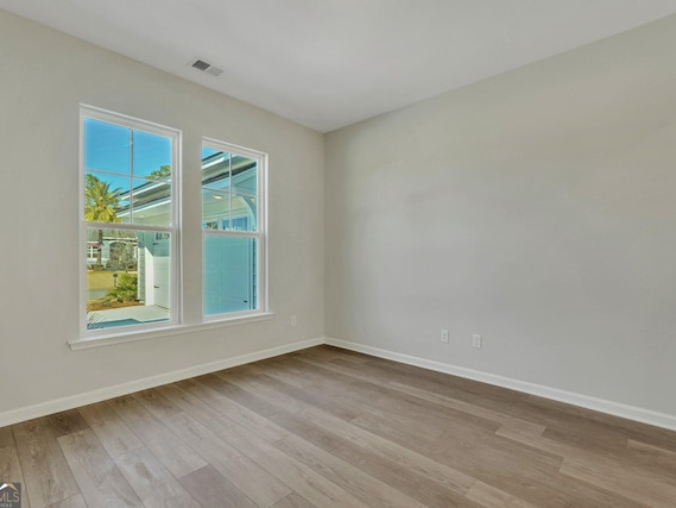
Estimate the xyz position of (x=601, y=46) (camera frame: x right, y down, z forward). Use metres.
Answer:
(1.98, -1.56, 2.58)

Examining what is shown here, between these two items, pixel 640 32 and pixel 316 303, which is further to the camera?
pixel 316 303

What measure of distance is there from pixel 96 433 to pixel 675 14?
4.73 meters

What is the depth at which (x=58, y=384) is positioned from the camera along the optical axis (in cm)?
235

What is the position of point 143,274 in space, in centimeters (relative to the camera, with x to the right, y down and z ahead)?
(-175, 18, 290)

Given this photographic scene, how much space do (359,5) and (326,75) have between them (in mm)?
881

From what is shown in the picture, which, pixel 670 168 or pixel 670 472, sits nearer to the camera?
pixel 670 472

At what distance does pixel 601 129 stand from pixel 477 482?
260cm

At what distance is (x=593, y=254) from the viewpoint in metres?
2.60

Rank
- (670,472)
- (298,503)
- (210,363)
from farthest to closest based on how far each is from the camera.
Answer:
(210,363) → (670,472) → (298,503)

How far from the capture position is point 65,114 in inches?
94.2

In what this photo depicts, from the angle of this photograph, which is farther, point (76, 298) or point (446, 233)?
point (446, 233)

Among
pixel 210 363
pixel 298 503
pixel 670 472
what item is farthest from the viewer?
pixel 210 363

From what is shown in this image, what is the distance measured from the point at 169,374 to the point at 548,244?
346 centimetres

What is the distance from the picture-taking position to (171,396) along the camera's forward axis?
105 inches

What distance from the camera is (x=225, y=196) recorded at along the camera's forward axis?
3505mm

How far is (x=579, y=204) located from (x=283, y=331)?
3.13 metres

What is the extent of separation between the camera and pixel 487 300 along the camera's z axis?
311 cm

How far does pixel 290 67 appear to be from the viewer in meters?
2.90

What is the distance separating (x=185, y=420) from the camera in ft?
7.45

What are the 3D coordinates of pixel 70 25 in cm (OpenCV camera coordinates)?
(-193, -165, 232)

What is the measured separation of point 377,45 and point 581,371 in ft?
9.85

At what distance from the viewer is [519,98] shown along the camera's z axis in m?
2.94
